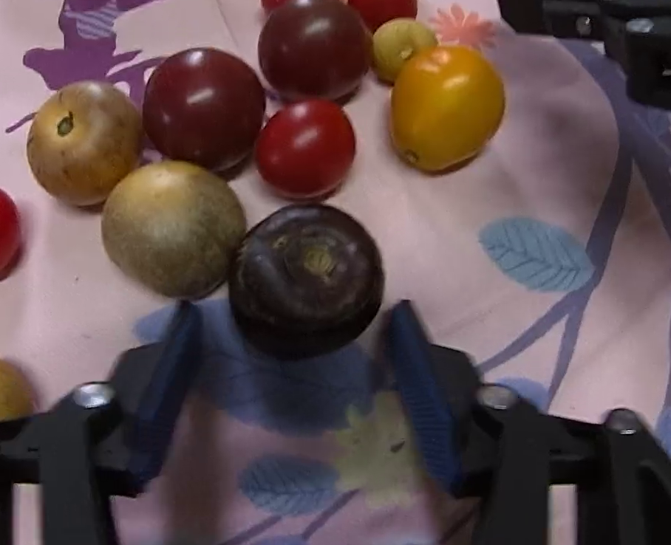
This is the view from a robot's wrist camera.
Q: Which is nearer to us in this shot, the surface at (x=239, y=152) or the surface at (x=632, y=120)?
A: The surface at (x=239, y=152).
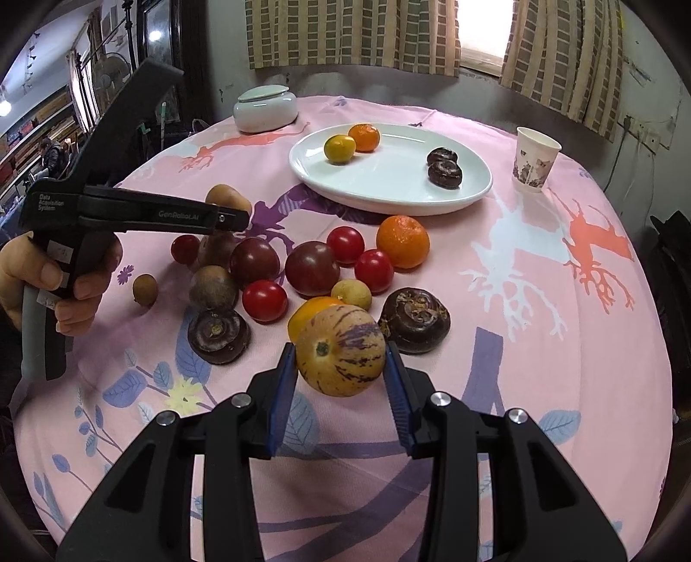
Q: Which is nearer to us in this shot, the surface at (x=269, y=225) or the surface at (x=259, y=290)?
A: The surface at (x=259, y=290).
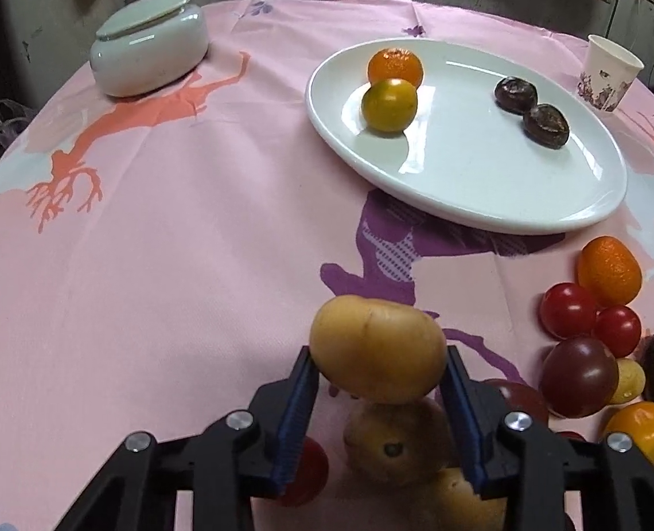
Q: Which is nearer to us in this shot, the surface at (x=573, y=451) or the surface at (x=253, y=180)?
A: The surface at (x=573, y=451).
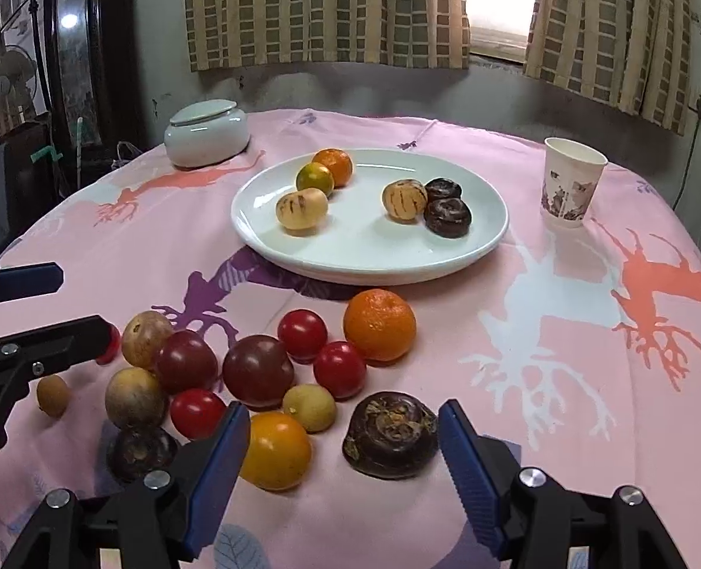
Q: Which is nearer to us in this shot, the surface at (x=420, y=35) or the surface at (x=472, y=334)?
A: The surface at (x=472, y=334).
